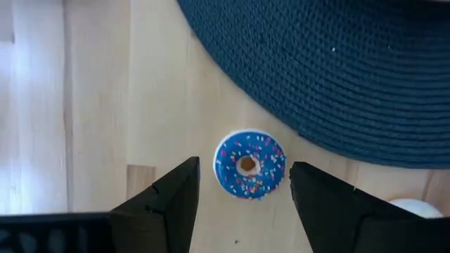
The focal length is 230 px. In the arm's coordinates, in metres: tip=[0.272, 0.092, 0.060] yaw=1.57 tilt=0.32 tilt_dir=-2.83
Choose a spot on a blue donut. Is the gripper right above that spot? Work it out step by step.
Blue donut: pixel (247, 143)
Going straight down, the gripper lands at: (248, 156)
Error right in the picture ≈ -0.001 m
Error up in the picture ≈ 0.008 m
Picture right, in the arm's axes = (cos(yaw), sin(yaw)) = (cos(1.57), sin(1.57)) = (0.001, 1.000)
Picture up, in the arm's axes = (-sin(yaw), cos(yaw)) = (-1.000, 0.001)
Move = error right × picture right + error up × picture up = -0.001 × (0.001, 1.000) + 0.008 × (-1.000, 0.001) = (-0.008, -0.001) m
Goal = tip + move = (0.272, 0.092) + (-0.008, -0.001) = (0.264, 0.091) m
Distance to move = √((-0.008)² + (-0.001)²) = 0.008 m
Lined up (within 0.02 m)? 0.008 < 0.02, so yes
